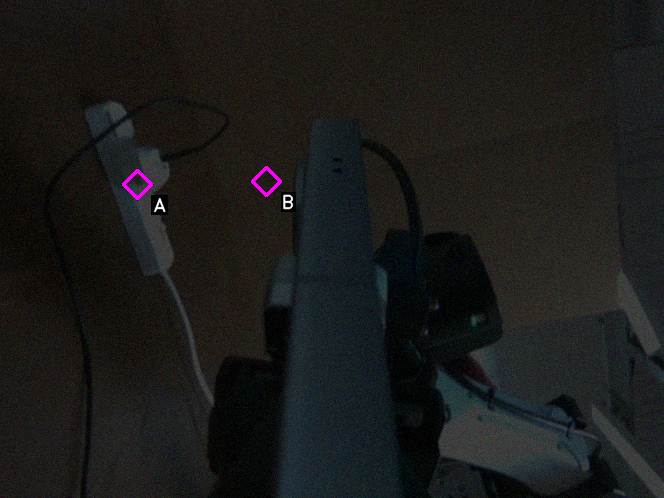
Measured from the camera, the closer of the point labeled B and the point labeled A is the point labeled A.
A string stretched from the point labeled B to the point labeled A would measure 47 centimeters.
